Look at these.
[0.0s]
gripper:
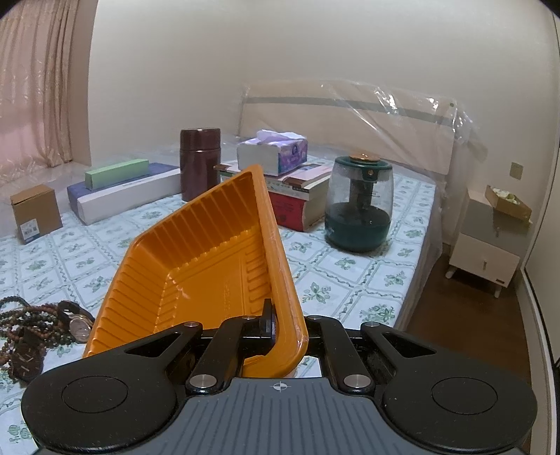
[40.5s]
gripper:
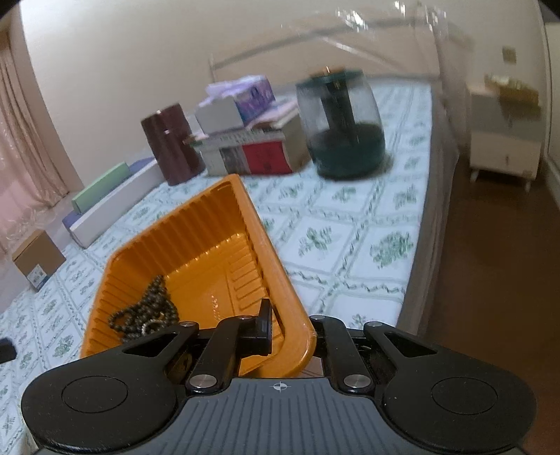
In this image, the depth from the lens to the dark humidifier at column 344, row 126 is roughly 337 millimetres.
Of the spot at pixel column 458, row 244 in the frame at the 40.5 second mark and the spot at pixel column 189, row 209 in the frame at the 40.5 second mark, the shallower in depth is the spot at pixel column 189, row 209 in the frame at the 40.5 second mark.
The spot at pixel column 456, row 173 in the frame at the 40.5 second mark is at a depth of 1190 millimetres.
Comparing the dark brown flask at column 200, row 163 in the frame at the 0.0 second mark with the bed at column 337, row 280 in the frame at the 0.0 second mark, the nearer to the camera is the bed.
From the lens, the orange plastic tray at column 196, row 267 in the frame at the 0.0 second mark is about 293 millimetres away.
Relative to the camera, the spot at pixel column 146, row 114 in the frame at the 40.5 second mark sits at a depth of 1386 millimetres.
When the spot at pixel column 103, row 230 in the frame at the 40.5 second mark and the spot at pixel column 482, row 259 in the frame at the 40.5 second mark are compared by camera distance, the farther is the spot at pixel column 482, row 259 in the frame at the 40.5 second mark.
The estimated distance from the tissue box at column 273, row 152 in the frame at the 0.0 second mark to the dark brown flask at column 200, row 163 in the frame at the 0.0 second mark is 236 millimetres.
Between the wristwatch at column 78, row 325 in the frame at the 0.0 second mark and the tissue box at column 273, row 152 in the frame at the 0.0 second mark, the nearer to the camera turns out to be the wristwatch.
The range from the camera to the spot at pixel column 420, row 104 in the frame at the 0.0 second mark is 1244 millimetres.
